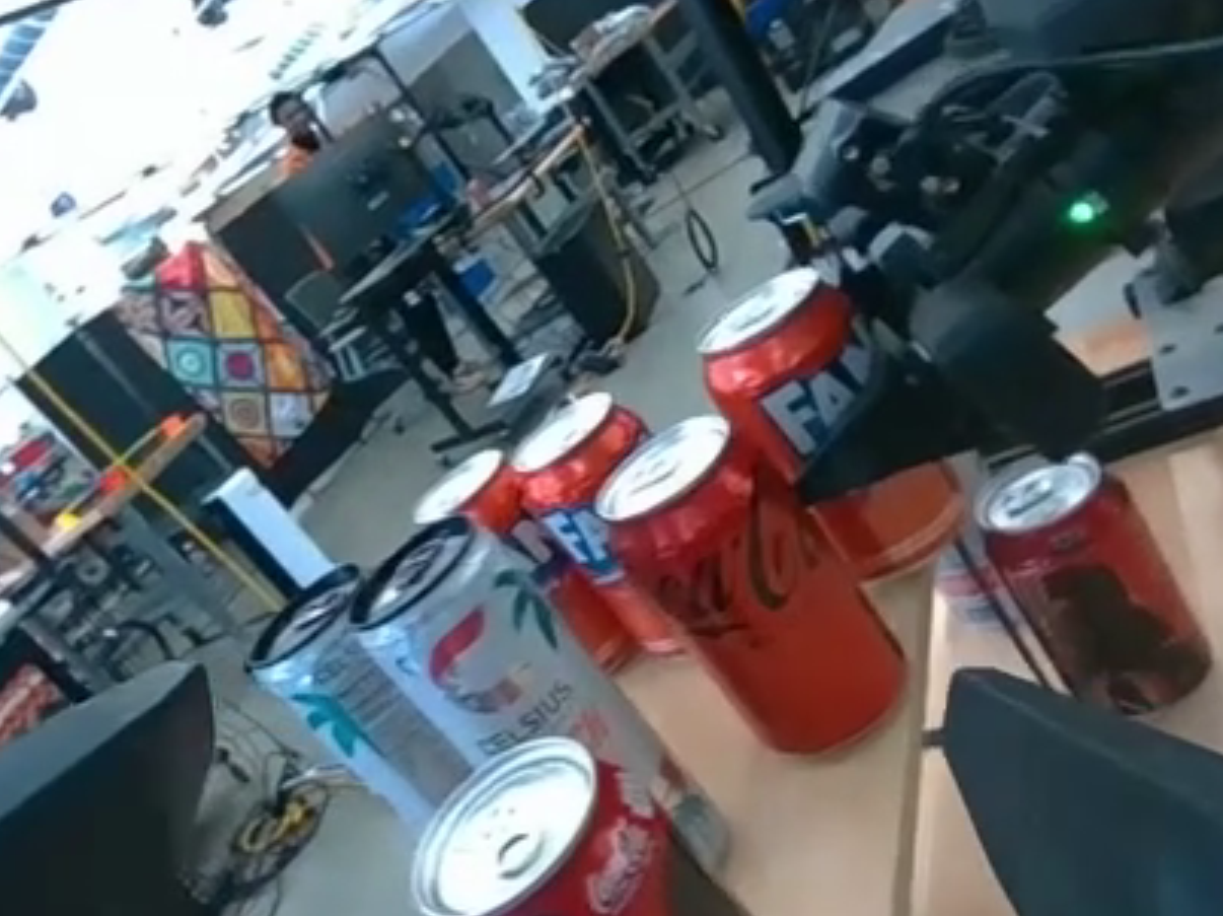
**depth from camera for the dark red can at [1069, 540]**
42.1cm

**I want to know how far the silver can at [311, 664] is from the camera.**
34.2cm

**I'm curious how long the dark red can at [1069, 540] is.**
12.6cm

